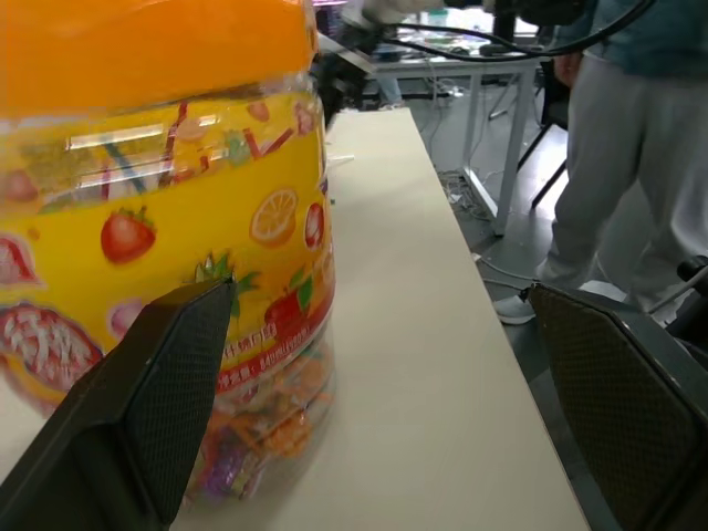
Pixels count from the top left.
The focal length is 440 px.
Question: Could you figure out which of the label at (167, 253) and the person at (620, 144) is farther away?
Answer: the person

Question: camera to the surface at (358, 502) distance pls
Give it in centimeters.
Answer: about 19.1 centimeters

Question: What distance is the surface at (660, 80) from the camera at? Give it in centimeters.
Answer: about 83.7 centimeters

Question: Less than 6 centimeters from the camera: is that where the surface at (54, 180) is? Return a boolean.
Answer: false

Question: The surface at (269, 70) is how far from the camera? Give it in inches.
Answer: about 4.4 inches

